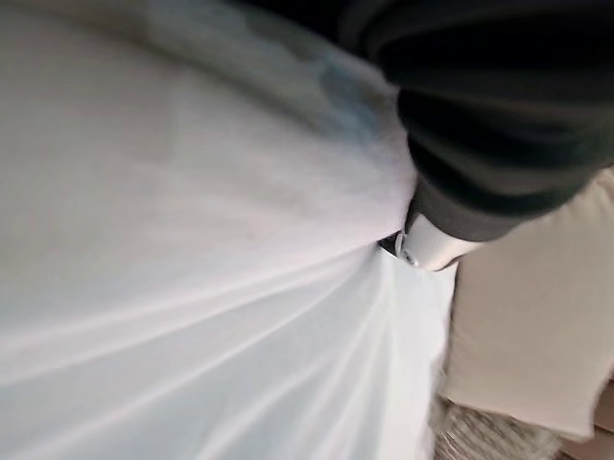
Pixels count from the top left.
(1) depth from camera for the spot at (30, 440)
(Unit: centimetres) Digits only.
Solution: 8.8
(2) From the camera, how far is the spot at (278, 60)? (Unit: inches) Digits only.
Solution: 4.4
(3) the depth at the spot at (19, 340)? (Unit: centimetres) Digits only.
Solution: 8.4
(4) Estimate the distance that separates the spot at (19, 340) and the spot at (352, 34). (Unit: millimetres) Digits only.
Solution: 133
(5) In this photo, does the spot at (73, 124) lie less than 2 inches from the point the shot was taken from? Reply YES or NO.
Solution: NO.
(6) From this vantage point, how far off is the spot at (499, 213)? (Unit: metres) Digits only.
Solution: 0.120
